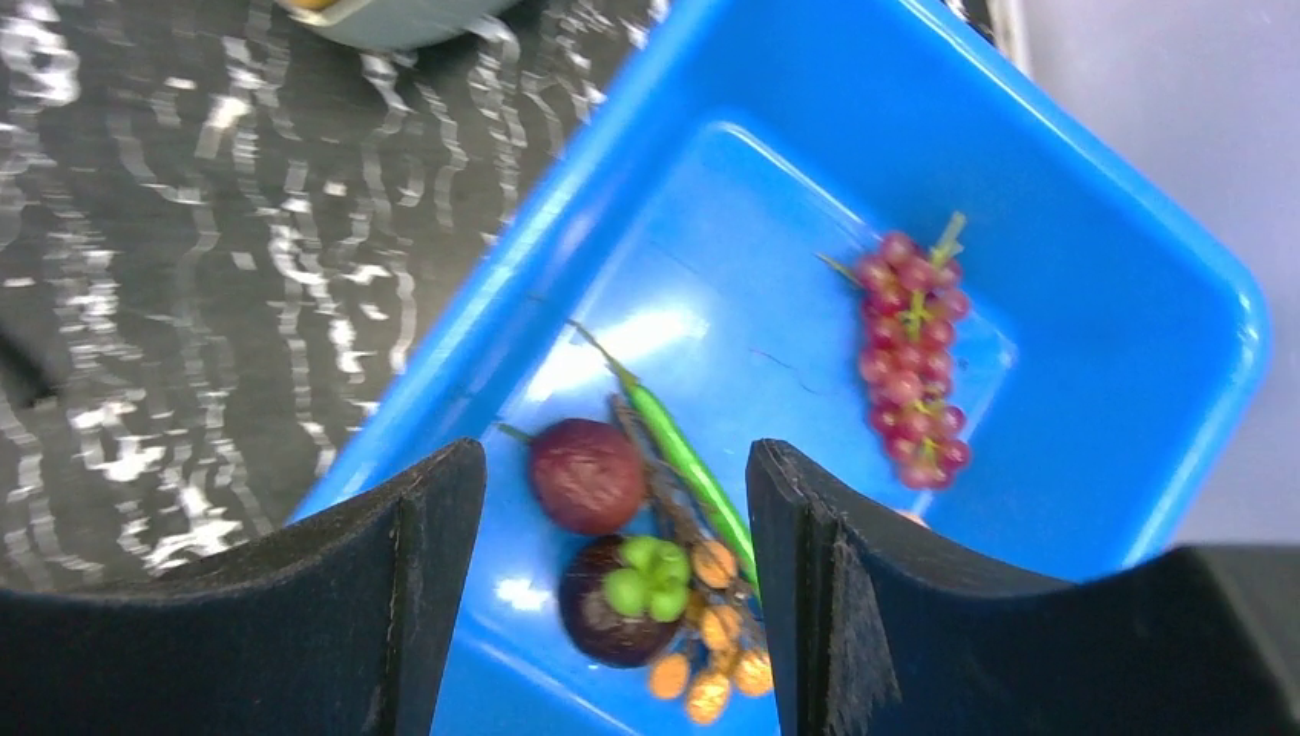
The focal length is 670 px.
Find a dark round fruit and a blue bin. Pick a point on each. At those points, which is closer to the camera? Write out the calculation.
Dark round fruit: at (620, 640), depth ≈ 31.2 cm
Blue bin: at (814, 121), depth ≈ 35.2 cm
Compare the depths: 31.2 < 35.2
Closer: dark round fruit
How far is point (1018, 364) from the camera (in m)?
0.407
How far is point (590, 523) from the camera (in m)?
0.319
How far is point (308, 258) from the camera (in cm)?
34.6
